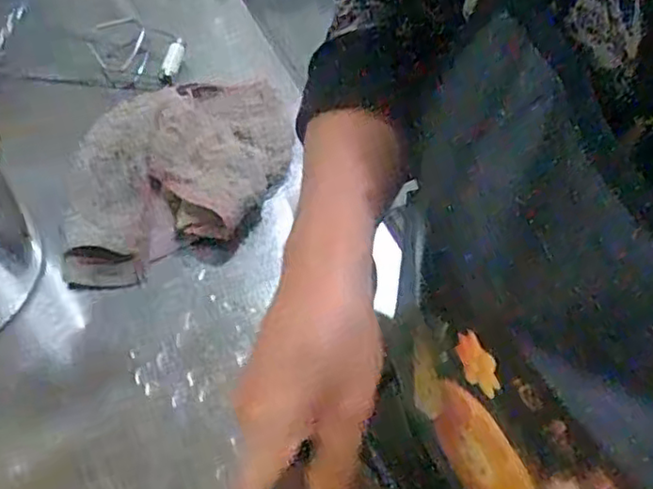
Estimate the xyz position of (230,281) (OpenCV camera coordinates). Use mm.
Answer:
(-77, 30, 534)

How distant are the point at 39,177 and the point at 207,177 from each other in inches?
5.53

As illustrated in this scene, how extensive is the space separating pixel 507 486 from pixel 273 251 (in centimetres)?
30.4

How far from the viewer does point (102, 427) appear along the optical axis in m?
0.469

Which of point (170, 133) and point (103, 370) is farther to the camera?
point (170, 133)

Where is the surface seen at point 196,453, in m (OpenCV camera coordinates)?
(-0.089, 0.143, 0.454)

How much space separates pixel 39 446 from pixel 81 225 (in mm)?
179

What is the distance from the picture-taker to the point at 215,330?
510mm

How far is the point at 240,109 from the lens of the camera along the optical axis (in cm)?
63.2

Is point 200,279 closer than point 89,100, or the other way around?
point 200,279

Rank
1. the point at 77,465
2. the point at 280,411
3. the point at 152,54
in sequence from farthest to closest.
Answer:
1. the point at 152,54
2. the point at 77,465
3. the point at 280,411

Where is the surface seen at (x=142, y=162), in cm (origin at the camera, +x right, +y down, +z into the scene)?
(-15.7, -7.0, 56.6)

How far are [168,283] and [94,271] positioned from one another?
6.3 centimetres

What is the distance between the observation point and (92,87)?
2.326 ft

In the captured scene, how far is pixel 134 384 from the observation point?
0.485 meters

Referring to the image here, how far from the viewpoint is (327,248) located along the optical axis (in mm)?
311

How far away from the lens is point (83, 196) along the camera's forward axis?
560 mm

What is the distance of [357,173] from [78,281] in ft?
0.997

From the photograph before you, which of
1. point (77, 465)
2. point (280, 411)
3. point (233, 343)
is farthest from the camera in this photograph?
point (233, 343)

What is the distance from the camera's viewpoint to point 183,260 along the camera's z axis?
54.0cm

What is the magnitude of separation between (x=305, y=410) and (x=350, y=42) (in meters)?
0.198

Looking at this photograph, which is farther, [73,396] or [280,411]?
[73,396]

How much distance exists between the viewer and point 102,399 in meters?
0.483
